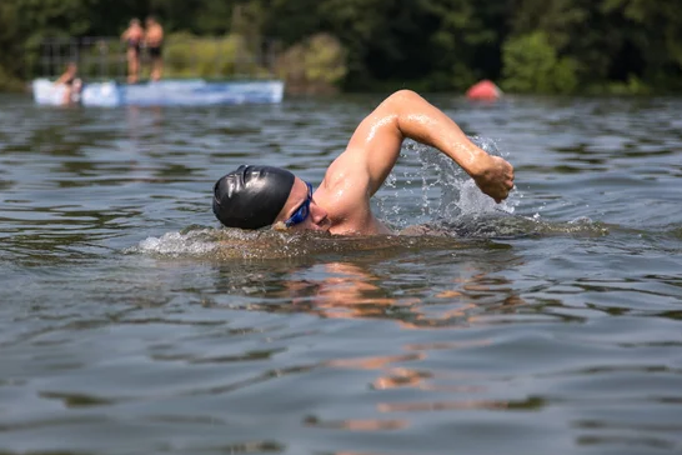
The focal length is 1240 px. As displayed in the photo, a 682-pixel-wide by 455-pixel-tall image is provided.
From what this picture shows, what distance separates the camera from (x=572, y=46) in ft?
144

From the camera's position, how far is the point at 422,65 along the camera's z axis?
2006 inches

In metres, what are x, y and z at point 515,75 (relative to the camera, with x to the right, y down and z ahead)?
(6.32, -5.51, 45.03)

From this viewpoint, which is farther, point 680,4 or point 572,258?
point 680,4

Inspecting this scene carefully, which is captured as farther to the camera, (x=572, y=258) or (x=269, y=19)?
(x=269, y=19)

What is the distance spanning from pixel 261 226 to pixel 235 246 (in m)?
0.18

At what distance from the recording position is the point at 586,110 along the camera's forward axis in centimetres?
2540

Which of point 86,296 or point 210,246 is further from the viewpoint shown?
point 210,246

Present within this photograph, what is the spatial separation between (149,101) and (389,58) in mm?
20606

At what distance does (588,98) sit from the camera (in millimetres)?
34316

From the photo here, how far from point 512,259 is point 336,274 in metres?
1.05

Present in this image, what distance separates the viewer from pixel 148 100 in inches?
1208

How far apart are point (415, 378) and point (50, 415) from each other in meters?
1.20

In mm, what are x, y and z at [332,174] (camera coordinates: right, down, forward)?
(-45, -293, 6851)

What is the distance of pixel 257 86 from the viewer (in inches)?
1248

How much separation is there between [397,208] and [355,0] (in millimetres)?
38317

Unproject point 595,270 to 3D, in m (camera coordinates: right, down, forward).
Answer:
(1.27, 0.22, 6.23)

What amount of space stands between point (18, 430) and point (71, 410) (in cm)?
22

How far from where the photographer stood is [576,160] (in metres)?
13.3

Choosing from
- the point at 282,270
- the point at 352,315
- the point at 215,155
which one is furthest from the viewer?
the point at 215,155

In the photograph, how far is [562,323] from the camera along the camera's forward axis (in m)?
5.02

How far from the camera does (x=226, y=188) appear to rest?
6575 millimetres

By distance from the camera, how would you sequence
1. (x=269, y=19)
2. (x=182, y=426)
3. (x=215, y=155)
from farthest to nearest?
(x=269, y=19) → (x=215, y=155) → (x=182, y=426)
